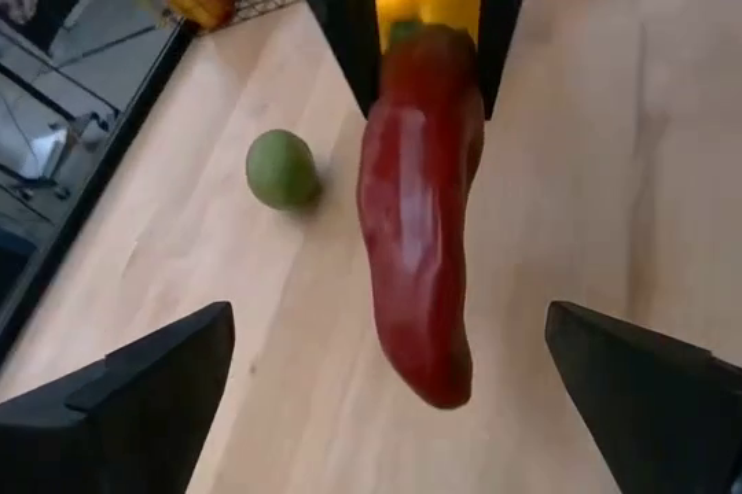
The green round fruit at [280, 169] — how far ahead of the fingertips along the approach axis? Use inches. Just the number.
=> 7.4
For alignment with the long red pepper at [423, 131], what lateral step should the arm take? Use inches. Just the number. Positive means left.
=> -0.4
Is the green round fruit at [280, 169] sitting left or right of the fingertips?
=> left
How far ahead of your fingertips is the long red pepper at [423, 131], counting only the way the gripper faces? Use inches. Just the number.
=> 0.9
